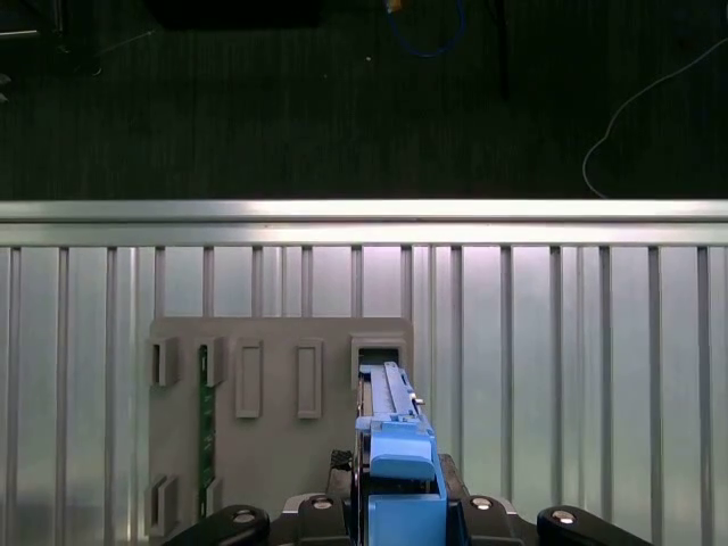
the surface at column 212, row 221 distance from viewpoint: 36 cm.
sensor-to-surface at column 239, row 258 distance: 36 cm.
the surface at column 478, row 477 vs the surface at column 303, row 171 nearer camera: The surface at column 478, row 477.
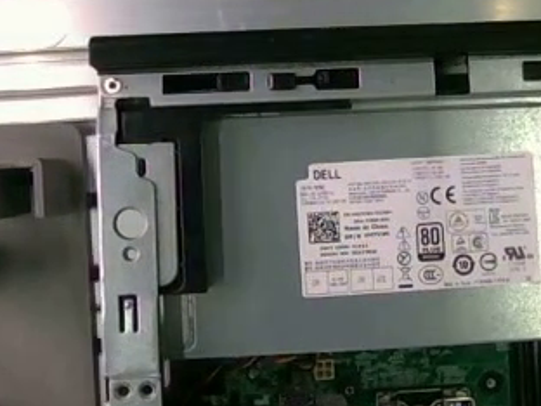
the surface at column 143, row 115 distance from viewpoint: 21 cm.
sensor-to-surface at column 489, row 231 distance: 22 cm.
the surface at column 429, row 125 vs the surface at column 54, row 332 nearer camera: The surface at column 429, row 125.
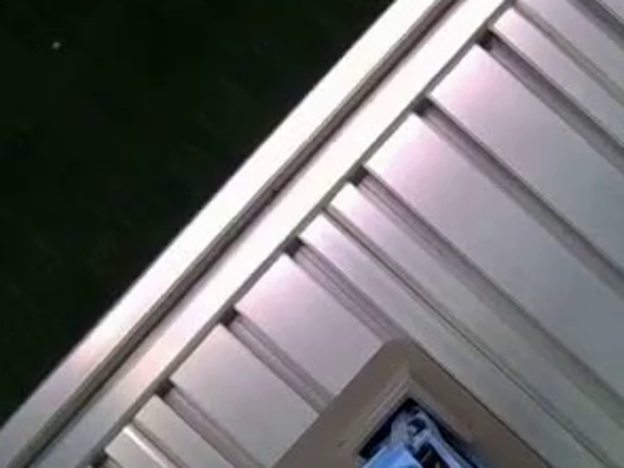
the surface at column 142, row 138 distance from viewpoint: 119 cm.
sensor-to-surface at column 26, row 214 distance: 120 cm.
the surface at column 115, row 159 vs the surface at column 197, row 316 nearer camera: The surface at column 197, row 316.
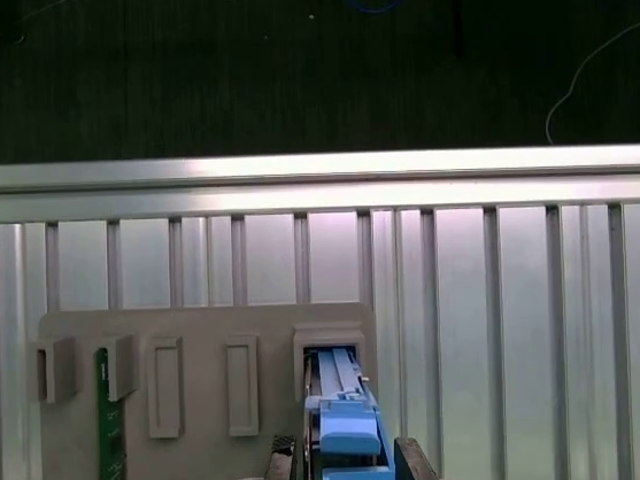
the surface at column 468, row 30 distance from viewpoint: 110 cm.
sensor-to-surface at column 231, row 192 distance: 29 cm.
